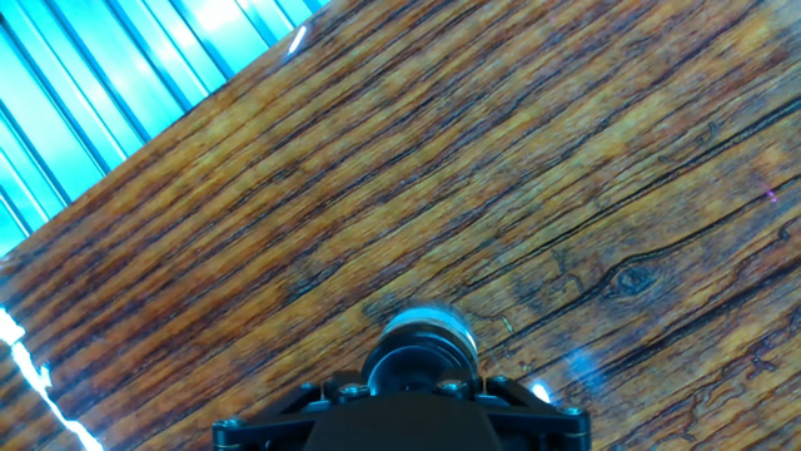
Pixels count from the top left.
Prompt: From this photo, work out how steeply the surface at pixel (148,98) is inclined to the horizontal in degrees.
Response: 1°

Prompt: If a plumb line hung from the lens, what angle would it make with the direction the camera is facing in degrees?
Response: 6°

